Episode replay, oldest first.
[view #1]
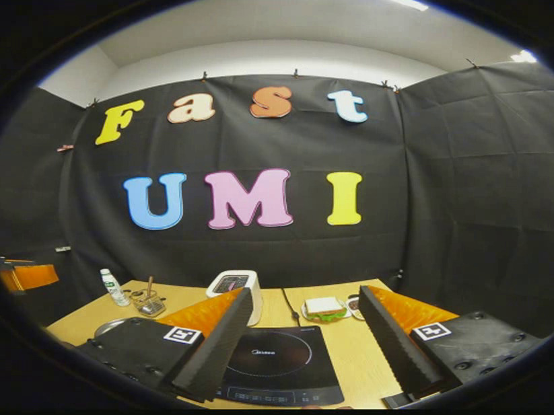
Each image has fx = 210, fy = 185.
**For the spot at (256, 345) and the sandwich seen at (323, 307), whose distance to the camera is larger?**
The sandwich seen at (323, 307)

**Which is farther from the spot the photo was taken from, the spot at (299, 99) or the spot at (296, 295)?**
The spot at (299, 99)

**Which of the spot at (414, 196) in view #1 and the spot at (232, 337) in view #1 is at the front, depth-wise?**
The spot at (232, 337) in view #1

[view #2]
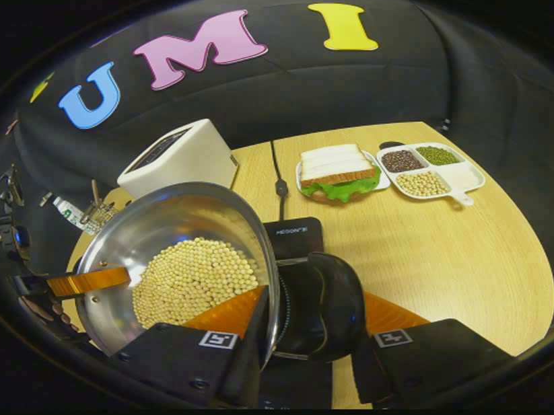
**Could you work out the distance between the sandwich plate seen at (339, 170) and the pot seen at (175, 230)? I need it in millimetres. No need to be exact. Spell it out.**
Two hundred thirty-four millimetres

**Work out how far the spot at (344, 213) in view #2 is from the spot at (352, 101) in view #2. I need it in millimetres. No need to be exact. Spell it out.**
Four hundred eighty millimetres

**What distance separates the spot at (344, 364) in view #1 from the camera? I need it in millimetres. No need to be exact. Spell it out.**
Two hundred eighty-five millimetres

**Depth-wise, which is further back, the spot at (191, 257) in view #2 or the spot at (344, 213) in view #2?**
The spot at (344, 213) in view #2

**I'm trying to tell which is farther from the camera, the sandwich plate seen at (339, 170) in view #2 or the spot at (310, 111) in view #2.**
The spot at (310, 111) in view #2

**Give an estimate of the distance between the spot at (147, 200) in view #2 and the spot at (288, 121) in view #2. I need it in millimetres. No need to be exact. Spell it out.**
Five hundred twelve millimetres

